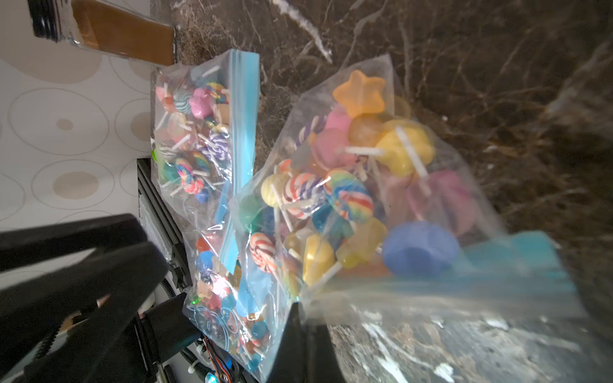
> Which of the point at (343, 366) and the point at (527, 335) is the camera farther from?
The point at (343, 366).
> Give an estimate of the distance between the point at (503, 97) and the point at (346, 16).
3.2 inches.
> what is distance of the point at (532, 344) to the camera
3.3 inches.
> Pick the farther one: the point at (503, 97) or the point at (346, 16).
The point at (346, 16).
> between the point at (480, 126) and the point at (78, 101) which is further from camera
The point at (78, 101).
> distance the point at (480, 126) and the point at (343, 366)
6.4 inches.
